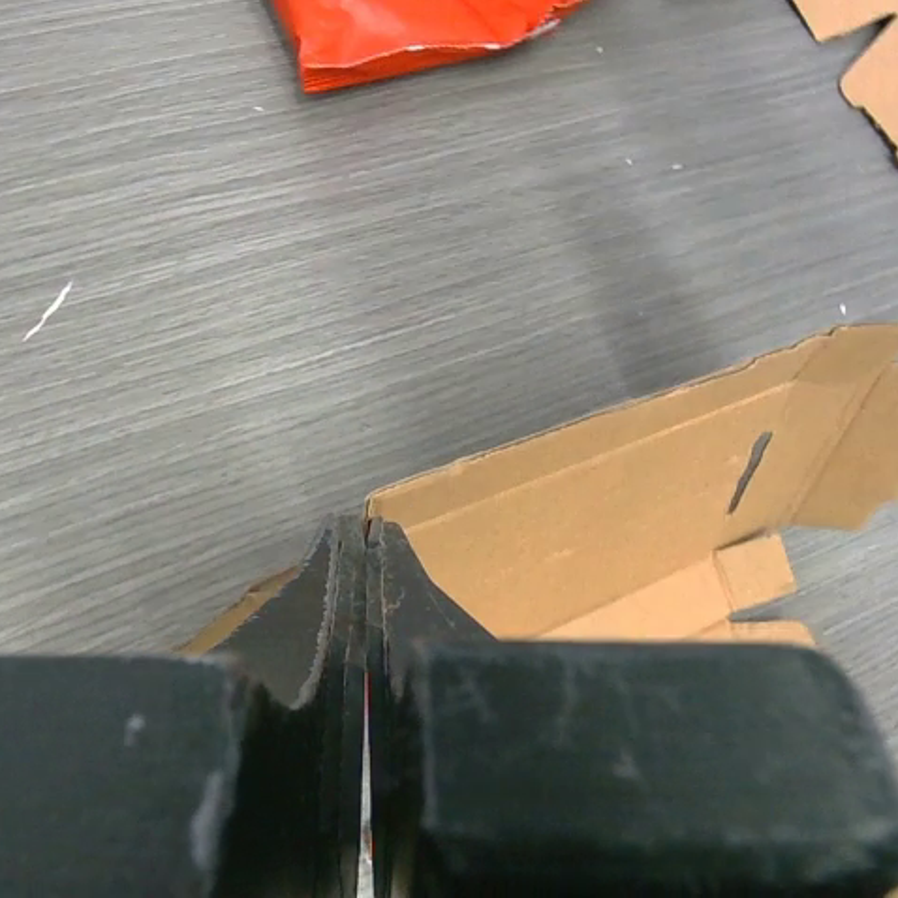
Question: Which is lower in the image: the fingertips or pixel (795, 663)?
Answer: Pixel (795, 663).

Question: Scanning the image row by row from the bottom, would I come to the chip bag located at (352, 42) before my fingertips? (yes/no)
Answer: No.

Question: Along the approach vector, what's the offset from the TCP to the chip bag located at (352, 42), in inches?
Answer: Around 8.3 in.

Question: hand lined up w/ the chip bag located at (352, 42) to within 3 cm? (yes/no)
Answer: Yes.

